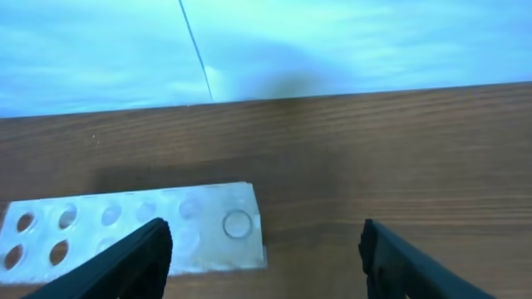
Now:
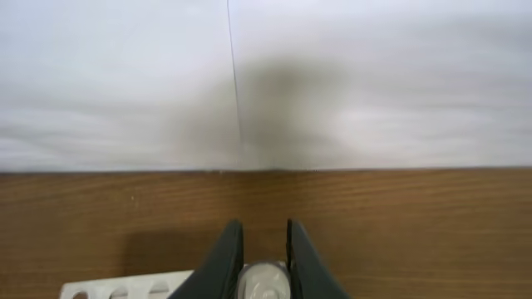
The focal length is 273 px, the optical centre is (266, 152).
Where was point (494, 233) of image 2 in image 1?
[480, 151]
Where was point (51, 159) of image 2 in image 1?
[3, 99]
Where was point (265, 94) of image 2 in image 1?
out of view
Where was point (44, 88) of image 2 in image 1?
out of view
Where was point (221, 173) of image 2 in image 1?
[188, 106]
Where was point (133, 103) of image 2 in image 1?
[66, 12]
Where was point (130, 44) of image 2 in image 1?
out of view
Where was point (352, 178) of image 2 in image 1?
[329, 104]
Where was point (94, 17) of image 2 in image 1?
out of view
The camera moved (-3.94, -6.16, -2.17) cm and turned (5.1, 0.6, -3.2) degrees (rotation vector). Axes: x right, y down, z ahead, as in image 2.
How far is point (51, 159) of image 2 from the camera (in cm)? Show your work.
In image 1: (3, 99)
Lens distortion: small
Corrected for the turn = (3, 99) rotated by (-5.1, -0.6, 3.2) degrees = (4, 109)
Disparity in y = 109 - 159 = -50 px
Pixels from centre = 109 - 152 = -43 px
Depth = (focal length · move down - pixels from centre · move ahead) / disparity = (273 · (-6.16) - (-43) · (-2.17)) / (-50) = (-1681.68 - 93.31) / (-50) = -1774.99 / (-50) = 35.5 cm
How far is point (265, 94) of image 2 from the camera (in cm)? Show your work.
In image 1: out of view, so can't triangulate
Estimated depth ≈ 25.9 cm
